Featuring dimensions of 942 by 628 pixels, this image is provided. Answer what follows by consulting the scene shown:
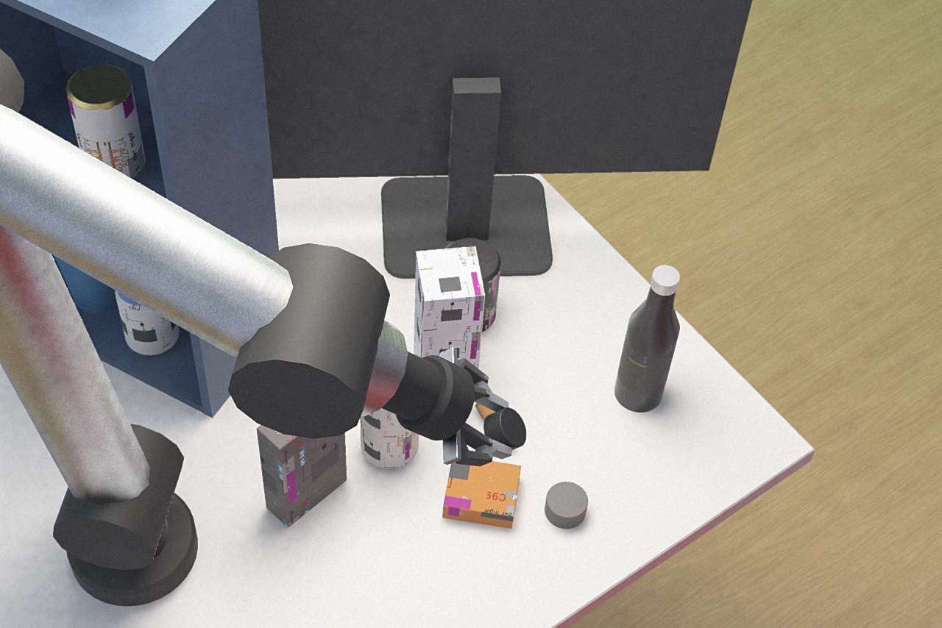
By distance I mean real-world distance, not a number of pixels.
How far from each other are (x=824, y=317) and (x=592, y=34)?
1.524 meters

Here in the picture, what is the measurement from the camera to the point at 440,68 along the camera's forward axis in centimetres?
177.0

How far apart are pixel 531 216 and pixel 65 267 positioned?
60.5 cm

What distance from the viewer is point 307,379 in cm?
116.7

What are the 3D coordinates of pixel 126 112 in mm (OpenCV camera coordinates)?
(-355, -208, 1565)

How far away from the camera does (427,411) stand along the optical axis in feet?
4.247

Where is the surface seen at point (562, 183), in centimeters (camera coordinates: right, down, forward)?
(19.9, -28.4, 330.0)

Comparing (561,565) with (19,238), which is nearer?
(19,238)

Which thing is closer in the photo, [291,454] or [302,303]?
[302,303]

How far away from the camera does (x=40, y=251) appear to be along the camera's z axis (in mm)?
1283

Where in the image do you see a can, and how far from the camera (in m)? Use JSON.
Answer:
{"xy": [107, 117], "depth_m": 1.550}

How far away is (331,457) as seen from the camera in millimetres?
1700

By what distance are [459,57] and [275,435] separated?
1.616 feet

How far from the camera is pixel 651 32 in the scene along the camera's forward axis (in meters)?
1.747

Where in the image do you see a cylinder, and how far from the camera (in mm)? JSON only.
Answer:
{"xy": [566, 505], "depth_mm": 1734}

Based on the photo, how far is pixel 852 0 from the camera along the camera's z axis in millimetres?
3705

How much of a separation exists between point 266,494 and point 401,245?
41.5cm

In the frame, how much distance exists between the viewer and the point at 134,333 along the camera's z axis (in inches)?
71.27

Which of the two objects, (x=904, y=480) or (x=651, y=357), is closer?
(x=651, y=357)
